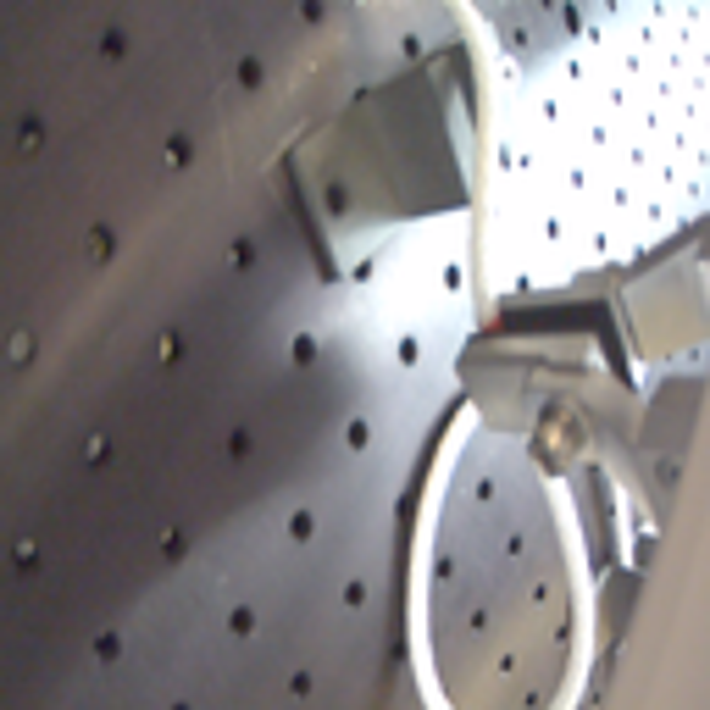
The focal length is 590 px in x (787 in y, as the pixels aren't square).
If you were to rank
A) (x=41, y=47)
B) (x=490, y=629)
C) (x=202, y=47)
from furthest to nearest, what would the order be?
(x=490, y=629)
(x=202, y=47)
(x=41, y=47)

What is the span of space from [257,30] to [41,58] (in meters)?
0.05

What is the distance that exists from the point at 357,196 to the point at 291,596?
0.08m

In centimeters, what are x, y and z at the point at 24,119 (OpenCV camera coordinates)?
(-7.2, -3.9, 10.8)

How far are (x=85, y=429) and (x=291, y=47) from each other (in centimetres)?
8.7

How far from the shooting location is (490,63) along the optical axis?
12.7 centimetres

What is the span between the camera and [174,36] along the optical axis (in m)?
0.12

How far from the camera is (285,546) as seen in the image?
0.482ft

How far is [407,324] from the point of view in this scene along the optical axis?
0.548 feet

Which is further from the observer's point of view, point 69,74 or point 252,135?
point 252,135

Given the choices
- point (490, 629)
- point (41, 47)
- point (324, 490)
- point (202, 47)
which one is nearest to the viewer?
point (41, 47)

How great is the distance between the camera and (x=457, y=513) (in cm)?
18.2

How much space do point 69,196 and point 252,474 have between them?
66 mm

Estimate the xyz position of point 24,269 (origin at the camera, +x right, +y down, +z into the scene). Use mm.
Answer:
(-70, -14, 108)

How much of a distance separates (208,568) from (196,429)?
0.03 meters

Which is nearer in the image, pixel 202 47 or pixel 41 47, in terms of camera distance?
pixel 41 47

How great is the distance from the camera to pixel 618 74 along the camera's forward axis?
0.23 m

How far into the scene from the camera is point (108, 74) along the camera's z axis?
116 millimetres

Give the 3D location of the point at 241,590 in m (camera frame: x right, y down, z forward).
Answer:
(-0.030, 0.044, 0.140)

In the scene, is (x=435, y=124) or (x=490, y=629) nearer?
(x=435, y=124)

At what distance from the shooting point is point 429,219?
17.0 centimetres

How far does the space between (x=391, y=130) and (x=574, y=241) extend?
0.10 metres

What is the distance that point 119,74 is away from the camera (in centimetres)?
11.7
